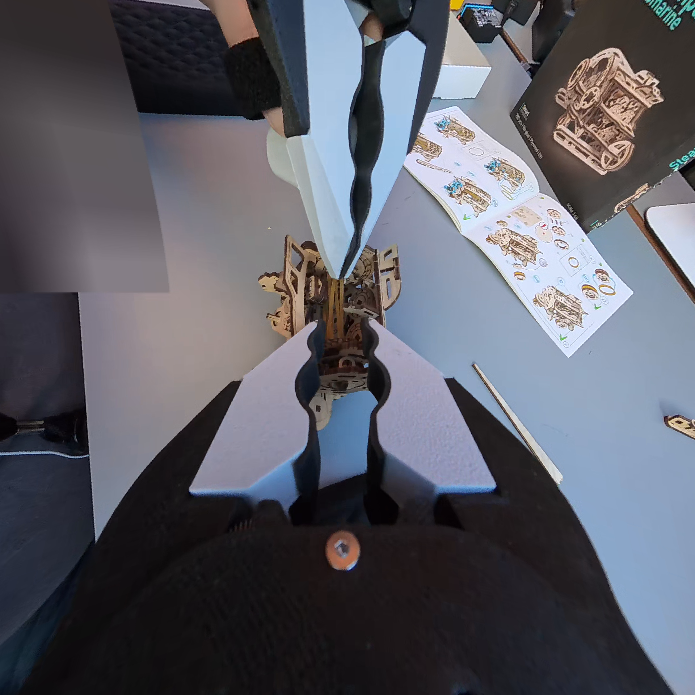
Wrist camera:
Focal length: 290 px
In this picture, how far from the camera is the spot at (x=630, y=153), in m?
Roughly 0.276 meters.
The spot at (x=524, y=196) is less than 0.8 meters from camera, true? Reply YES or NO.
YES
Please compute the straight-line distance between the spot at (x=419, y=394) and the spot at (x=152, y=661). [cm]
7.5 centimeters
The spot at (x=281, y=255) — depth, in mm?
I'd estimate 235 millimeters.
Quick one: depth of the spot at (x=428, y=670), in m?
Its depth is about 0.038 meters.
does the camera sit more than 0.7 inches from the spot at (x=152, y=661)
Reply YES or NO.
YES
